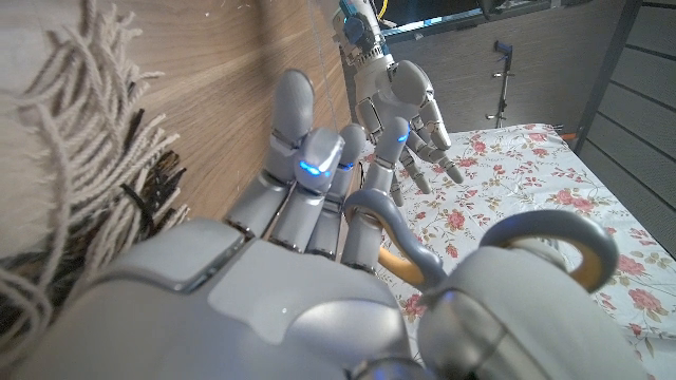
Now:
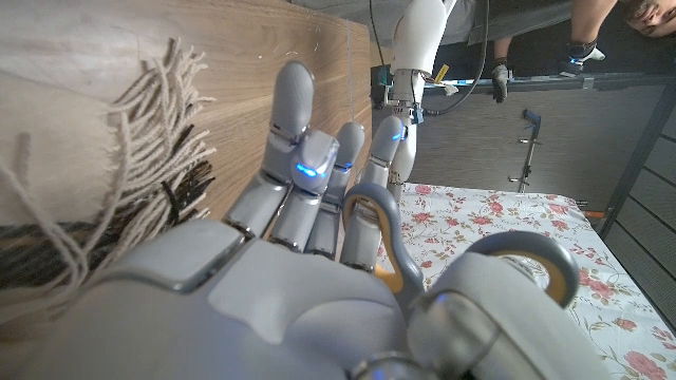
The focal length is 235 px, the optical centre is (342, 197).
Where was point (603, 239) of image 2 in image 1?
[580, 157]
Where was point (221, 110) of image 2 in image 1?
[174, 86]
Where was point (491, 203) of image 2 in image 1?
[474, 143]
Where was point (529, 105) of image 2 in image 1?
[500, 35]
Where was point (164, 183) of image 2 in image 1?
[124, 185]
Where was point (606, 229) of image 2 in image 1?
[579, 148]
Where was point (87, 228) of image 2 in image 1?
[36, 259]
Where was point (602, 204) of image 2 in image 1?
[573, 125]
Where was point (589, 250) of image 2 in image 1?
[569, 171]
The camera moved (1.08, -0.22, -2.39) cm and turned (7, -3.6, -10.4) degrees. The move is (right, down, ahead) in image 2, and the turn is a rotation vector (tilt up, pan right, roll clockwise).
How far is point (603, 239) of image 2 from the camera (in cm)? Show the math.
Same point in image 1: (580, 157)
Lens distortion: small
With the camera's turn undone = (580, 157) rotated by (-7, 3.6, 10.4) degrees = (612, 232)
Disparity in x = 612 - 603 = 9 px, too small to triangulate
Depth ≈ 178.9 cm
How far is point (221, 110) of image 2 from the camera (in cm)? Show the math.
Same point in image 1: (174, 86)
Lens distortion: small, but non-square pixels can throw off triangulation
Depth ≈ 25.8 cm
